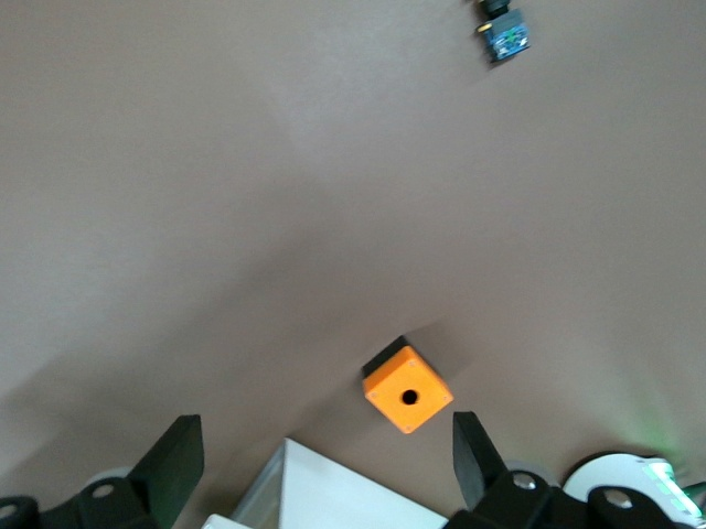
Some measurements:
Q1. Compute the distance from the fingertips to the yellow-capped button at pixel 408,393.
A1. 36.8 centimetres

